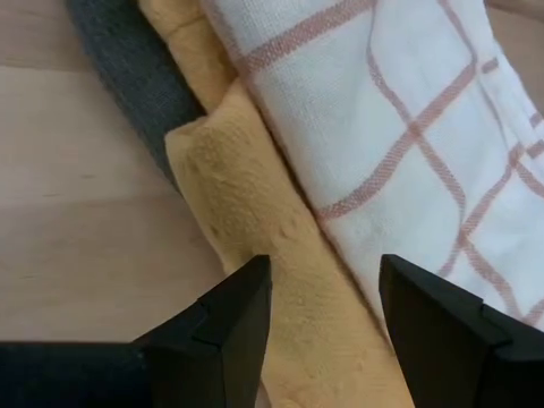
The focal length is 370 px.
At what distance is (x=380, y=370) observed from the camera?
0.145 meters

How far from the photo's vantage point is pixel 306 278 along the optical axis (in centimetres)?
13.1

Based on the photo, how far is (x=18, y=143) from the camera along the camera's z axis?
0.440 ft

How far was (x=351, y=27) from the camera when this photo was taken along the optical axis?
5.17 inches

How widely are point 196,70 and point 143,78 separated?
22 mm

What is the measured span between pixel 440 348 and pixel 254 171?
7.4cm

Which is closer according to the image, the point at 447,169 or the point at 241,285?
the point at 241,285

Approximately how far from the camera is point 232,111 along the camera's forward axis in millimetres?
119

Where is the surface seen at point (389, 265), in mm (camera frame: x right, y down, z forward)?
(30, 16, 94)

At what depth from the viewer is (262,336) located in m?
0.088

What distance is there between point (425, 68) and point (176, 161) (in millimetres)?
123

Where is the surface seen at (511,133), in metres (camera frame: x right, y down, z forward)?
(0.140, -0.041, 0.209)

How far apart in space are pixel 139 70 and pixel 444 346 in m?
0.134

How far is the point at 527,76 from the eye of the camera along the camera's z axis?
0.299m

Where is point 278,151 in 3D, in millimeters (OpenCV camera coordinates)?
(2, -18, 128)

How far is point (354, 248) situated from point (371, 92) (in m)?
0.062

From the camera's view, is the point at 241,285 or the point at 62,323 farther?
the point at 62,323

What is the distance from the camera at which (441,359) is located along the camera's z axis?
0.068 metres

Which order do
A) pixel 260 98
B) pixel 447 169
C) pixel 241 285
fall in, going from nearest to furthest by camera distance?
pixel 241 285, pixel 260 98, pixel 447 169

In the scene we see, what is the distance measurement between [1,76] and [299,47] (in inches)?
4.20

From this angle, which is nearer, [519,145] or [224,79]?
[224,79]

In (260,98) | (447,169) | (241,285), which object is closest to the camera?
(241,285)

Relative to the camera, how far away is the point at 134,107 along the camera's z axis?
0.462ft
